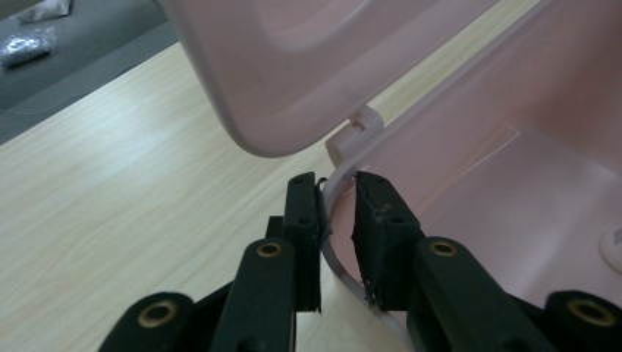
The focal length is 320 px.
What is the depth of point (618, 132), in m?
0.206
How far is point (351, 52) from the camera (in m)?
0.081
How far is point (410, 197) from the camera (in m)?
0.202
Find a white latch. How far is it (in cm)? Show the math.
Pixel: (366, 125)
Edge pixels: (329, 155), (377, 114)
Apparent span = sqrt((377 - 329)**2 + (155 - 114)**2) = 63 px
Physical span ~ 1.7 cm
Depth = focal length * physical span / apparent span = 320 * 1.7 / 63 = 8.6 cm
